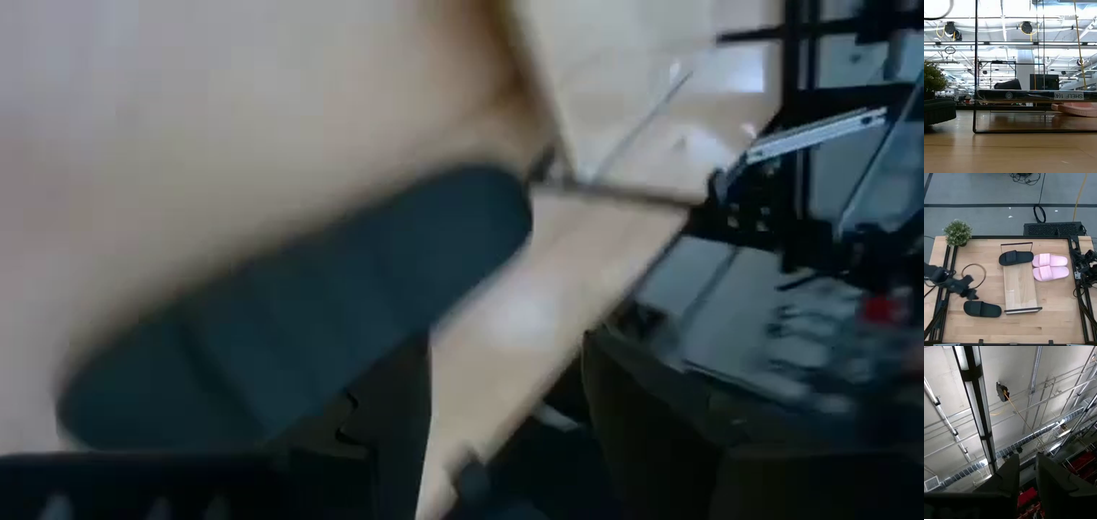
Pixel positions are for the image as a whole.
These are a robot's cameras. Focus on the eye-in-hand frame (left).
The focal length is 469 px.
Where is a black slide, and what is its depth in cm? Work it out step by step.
Position in the image: (302, 325)
Edge pixels: (87, 446), (525, 195)
Size in the image = √((525 − 87)² + (446 − 195)²) = 505 px
True size ≈ 25.9 cm
Distance from the camera = focal length × true size ÷ size in the image = 469 × 25.9 ÷ 505 = 24.1 cm
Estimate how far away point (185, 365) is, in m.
0.203
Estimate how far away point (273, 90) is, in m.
0.210
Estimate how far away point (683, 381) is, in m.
0.078
